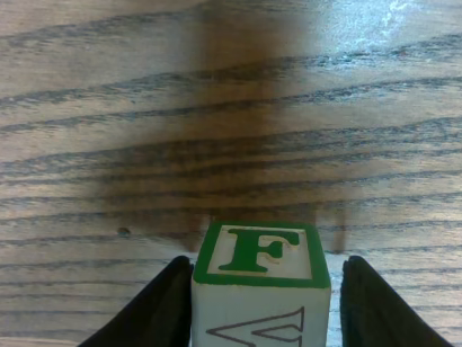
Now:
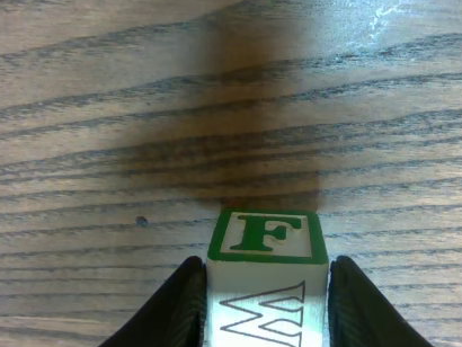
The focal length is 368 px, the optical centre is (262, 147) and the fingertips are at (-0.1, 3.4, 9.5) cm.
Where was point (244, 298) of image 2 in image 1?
[234, 326]
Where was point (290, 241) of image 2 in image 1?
[286, 260]
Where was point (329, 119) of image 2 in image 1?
[334, 124]
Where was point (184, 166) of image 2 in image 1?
[172, 172]
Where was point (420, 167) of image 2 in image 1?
[433, 178]
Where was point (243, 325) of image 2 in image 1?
out of view
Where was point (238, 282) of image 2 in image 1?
[227, 308]
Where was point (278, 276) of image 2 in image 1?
[274, 301]
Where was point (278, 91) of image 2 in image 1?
[279, 92]
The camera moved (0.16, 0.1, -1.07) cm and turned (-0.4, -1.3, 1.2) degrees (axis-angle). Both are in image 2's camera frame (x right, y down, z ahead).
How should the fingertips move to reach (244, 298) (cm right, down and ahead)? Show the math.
In image 1: (234, 326)
Lens distortion: small
Without the rotation = (234, 326) rotated by (0.4, 1.3, -1.2) degrees = (246, 323)
Shift in y = 323 - 298 = 25 px
Pixels from centre = 323 - 147 = 176 px
Depth = (focal length * move down - pixels from centre * move ahead) / shift = (368 * 0.1 - 176 * (-1.07)) / 25 = (36.8 - (-188.32)) / 25 = 225.12 / 25 = 9.0 cm
Right of the camera = (x - centre x) * depth / focal length = (244 - 262) * 9.0 / 368 = -0.4 cm
Down from the camera = (y - centre y) * depth / focal length = (298 - 147) * 9.0 / 368 = 3.7 cm
From the fingertips = (right, down, depth) - fingertips = (-0.4, 3.7, 9.0) - (-0.1, 3.4, 9.5) = (-0.3, 0.3, -0.5) cm
Would closing now pinch that exact spot? yes
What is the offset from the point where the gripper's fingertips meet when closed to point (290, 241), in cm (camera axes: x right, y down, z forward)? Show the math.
In image 1: (286, 260)
Lens distortion: small
Without the rotation = (286, 260) rotated by (0.4, 1.3, -1.2) degrees = (297, 257)
Shift in y = 257 - 241 = 16 px
Pixels from centre = 257 - 147 = 110 px
Depth = (focal length * move down - pixels from centre * move ahead) / shift = (368 * 0.1 - 110 * (-1.07)) / 16 = (36.8 - (-117.7)) / 16 = 154.5 / 16 = 9.7 cm
Right of the camera = (x - centre x) * depth / focal length = (290 - 262) * 9.7 / 368 = 0.7 cm
Down from the camera = (y - centre y) * depth / focal length = (241 - 147) * 9.7 / 368 = 2.5 cm
From the fingertips = (right, down, depth) - fingertips = (0.7, 2.5, 9.7) - (-0.1, 3.4, 9.5) = (0.8, -0.9, 0.2) cm
Would closing now pinch that exact spot? maybe
